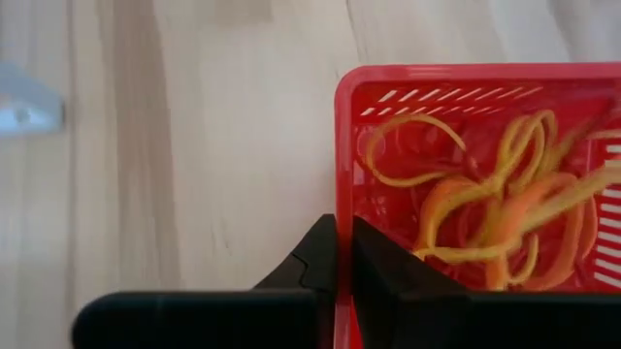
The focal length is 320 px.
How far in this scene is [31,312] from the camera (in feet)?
0.474

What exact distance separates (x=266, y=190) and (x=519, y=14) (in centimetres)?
19.7

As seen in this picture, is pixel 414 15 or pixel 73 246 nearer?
pixel 73 246

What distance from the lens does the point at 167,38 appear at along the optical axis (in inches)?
7.15

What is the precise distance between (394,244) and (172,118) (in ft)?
0.464

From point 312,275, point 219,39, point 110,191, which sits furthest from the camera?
point 219,39

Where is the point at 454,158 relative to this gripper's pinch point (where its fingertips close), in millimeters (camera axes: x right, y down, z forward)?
(52, -27, 28)

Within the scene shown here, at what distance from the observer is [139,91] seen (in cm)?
17.3

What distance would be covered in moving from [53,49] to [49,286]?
129 mm

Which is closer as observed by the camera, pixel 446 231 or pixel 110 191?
pixel 446 231

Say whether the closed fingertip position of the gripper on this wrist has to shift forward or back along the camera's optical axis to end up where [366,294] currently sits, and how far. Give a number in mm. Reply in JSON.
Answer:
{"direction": "back", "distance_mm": 33}

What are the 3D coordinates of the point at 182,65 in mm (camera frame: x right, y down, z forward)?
(-74, -64, 178)

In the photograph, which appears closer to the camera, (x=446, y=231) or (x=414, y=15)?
(x=446, y=231)

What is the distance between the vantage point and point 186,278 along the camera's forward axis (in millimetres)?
152

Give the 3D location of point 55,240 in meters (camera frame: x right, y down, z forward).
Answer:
(-0.126, 0.031, 0.152)

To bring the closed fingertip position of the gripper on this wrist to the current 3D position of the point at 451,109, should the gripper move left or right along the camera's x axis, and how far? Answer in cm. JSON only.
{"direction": "right", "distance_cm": 4.4}

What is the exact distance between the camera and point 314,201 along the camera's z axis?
16.4 centimetres

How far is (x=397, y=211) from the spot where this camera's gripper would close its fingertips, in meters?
0.044

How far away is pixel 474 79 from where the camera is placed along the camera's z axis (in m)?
0.088

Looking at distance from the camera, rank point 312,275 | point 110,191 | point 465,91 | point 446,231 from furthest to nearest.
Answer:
1. point 110,191
2. point 446,231
3. point 465,91
4. point 312,275

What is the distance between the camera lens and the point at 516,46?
195 mm

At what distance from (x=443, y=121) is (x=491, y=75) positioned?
0.050m

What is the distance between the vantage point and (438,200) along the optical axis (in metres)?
0.130

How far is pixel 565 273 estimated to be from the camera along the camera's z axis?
129 mm

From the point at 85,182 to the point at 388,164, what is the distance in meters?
0.152

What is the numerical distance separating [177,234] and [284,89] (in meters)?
0.096

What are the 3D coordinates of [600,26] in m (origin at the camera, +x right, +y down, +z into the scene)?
(0.186, -0.098, 0.202)
